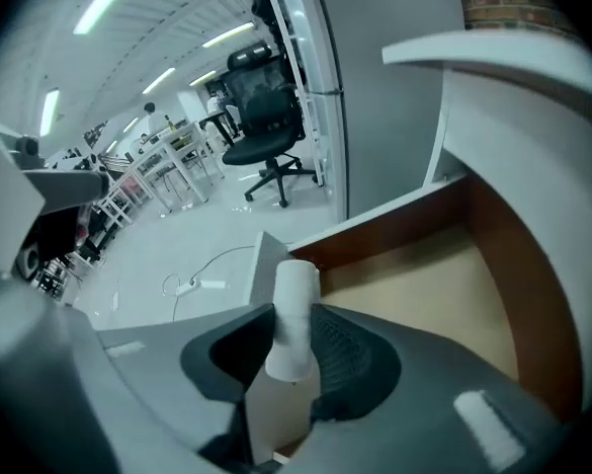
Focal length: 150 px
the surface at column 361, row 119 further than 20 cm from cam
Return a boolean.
true

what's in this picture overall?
A wrist-camera view of a gripper holding a white object by an open drawer, with an office-like room behind it.

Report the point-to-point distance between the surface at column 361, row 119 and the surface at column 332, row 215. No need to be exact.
62 cm

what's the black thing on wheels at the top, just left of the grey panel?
It's an office chair.

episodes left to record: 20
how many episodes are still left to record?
20 episodes

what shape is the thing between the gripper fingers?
It's roughly cylindrical.

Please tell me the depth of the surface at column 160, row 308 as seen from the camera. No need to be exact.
81 cm

